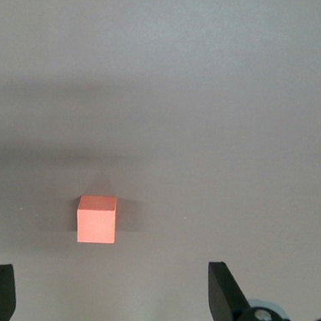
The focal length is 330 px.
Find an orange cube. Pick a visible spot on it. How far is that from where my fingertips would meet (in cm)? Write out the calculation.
Where the fingertips would meet: pixel (112, 268), depth: about 16.4 cm
Orange cube: pixel (98, 220), depth: about 54.0 cm
Ahead = object depth - fingertip depth = 54.0 - 16.4 = 37.6 cm
Right of the fingertips: about -4.8 cm
Down from the fingertips: about 5.7 cm
Distance = sqrt(ahead^2 + right^2 + down^2) = sqrt(37.6^2 + (-4.8)^2 + 5.7^2) = 38.3 cm
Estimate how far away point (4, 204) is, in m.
0.594
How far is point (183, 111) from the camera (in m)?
0.551
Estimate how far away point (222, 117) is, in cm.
55.4
